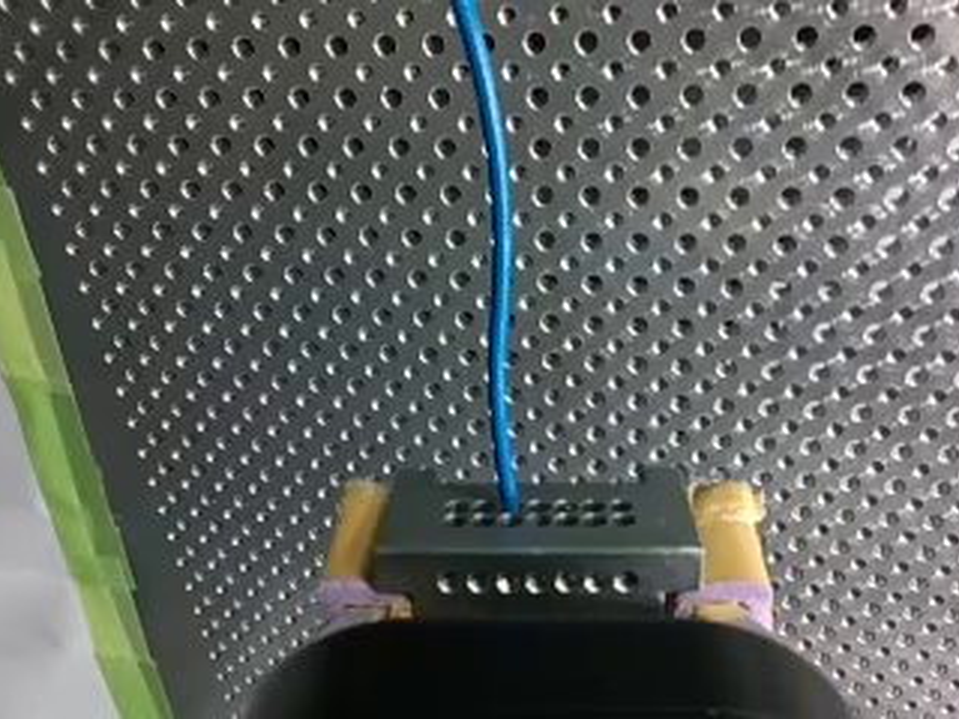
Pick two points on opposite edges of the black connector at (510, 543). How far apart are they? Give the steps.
True span ≈ 4.0 cm
Edge pixels: (376, 543), (696, 543)
Apparent span = 696 - 376 = 320 px
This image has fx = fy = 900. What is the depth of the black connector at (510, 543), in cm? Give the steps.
Distance from the camera = focal length × true span / apparent span = 900 × 4.0 / 320 = 11.2 cm
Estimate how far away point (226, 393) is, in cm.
46.7
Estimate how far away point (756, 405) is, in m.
0.42
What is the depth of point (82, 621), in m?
0.59
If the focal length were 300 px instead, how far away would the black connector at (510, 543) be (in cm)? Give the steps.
Distance from the camera = focal length × true span / apparent span = 300 × 4.0 / 320 = 3.8 cm
